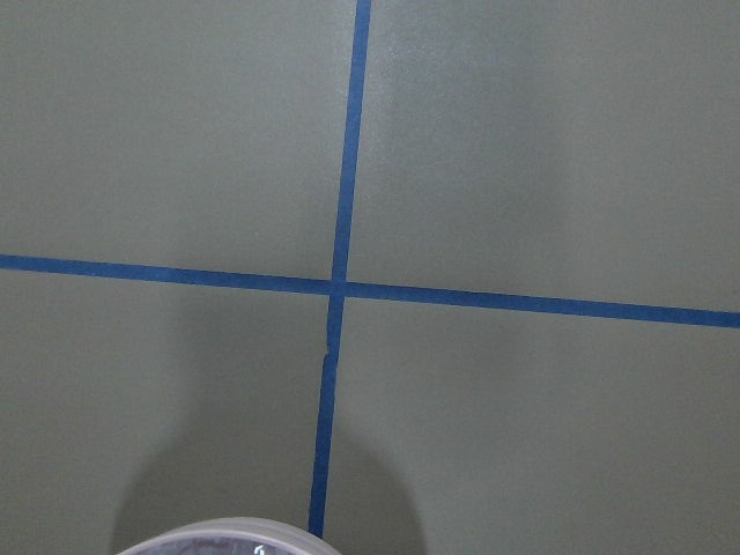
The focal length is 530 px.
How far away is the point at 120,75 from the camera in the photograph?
37.6cm

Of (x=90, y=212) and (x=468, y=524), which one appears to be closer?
(x=468, y=524)

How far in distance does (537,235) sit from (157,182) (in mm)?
261

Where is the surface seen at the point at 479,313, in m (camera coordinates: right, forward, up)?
(0.071, 0.354, -0.025)

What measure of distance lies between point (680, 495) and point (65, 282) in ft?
1.410

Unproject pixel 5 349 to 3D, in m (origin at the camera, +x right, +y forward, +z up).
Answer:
(-0.250, 0.363, -0.051)

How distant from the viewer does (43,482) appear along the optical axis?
35.5cm

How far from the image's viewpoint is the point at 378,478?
1.140 ft

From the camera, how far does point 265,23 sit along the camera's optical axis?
14.76 inches

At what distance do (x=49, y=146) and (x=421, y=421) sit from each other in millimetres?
319

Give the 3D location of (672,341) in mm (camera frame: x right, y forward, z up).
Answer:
(196, 348, -43)

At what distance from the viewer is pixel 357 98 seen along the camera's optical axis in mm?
368

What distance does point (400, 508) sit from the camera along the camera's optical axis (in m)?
0.346

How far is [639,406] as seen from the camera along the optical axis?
346mm

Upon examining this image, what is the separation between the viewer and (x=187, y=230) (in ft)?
1.198

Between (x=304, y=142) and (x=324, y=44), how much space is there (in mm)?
71

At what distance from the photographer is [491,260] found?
1.168 ft

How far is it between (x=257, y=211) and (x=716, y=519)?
0.359 metres

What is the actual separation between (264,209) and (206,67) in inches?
4.32
